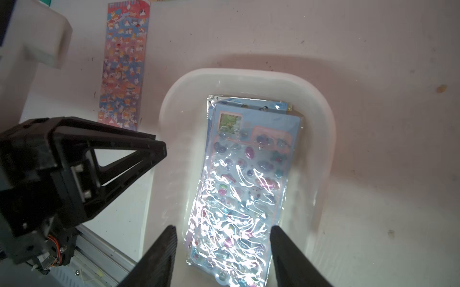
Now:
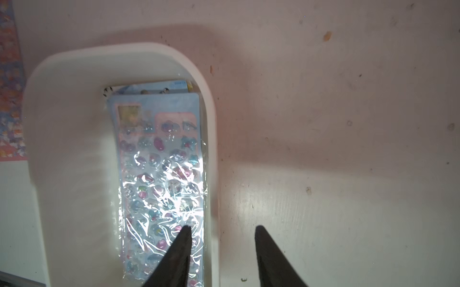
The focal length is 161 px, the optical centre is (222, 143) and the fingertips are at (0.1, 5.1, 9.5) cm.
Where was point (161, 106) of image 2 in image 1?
[261, 121]
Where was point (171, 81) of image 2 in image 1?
[272, 101]
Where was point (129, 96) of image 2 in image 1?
[233, 107]
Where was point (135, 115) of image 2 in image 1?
[234, 123]
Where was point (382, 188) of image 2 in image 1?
out of view
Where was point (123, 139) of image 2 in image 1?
[218, 141]
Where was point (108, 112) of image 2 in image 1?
[208, 116]
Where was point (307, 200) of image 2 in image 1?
[387, 242]
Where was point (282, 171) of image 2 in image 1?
[364, 206]
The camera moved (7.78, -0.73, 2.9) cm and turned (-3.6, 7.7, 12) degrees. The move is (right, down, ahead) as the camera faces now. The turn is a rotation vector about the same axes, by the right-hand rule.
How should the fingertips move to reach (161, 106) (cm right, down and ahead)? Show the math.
In image 1: (261, 121)
Lens distortion: small
Corrected for the turn = (261, 121) rotated by (3.6, -7.7, -12) degrees = (233, 106)
Disparity in x = 233 - 161 = 72 px
Pixels from centre = 233 - 222 = 11 px
Depth = (focal length × move right - pixels from centre × move ahead) / disparity = (161 × 7.78 - 11 × 2.9) / 72 = (1252.58 - 31.9) / 72 = 1220.68 / 72 = 17.0 cm
Right of the camera ≈ -6.3 cm
Down from the camera ≈ -3.6 cm
Offset = (right, down, depth) - fingertips = (-6.3, -3.6, 17.0) - (0.1, 5.1, 9.5) = (-6.4, -8.7, 7.5) cm
Between the fingers? no
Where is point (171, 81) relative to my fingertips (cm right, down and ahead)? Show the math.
In image 1: (272, 101)
Lens distortion: small
Corrected for the turn = (272, 101) rotated by (3.6, -7.7, -12) degrees = (239, 84)
Disparity in x = 239 - 171 = 68 px
Pixels from centre = 239 - 222 = 17 px
Depth = (focal length × move right - pixels from centre × move ahead) / disparity = (161 × 7.78 - 17 × 2.9) / 68 = (1252.58 - 49.3) / 68 = 1203.28 / 68 = 17.7 cm
Right of the camera ≈ -5.6 cm
Down from the camera ≈ -6.3 cm
Offset = (right, down, depth) - fingertips = (-5.6, -6.3, 17.7) - (0.1, 5.1, 9.5) = (-5.7, -11.4, 8.2) cm
Between the fingers? no
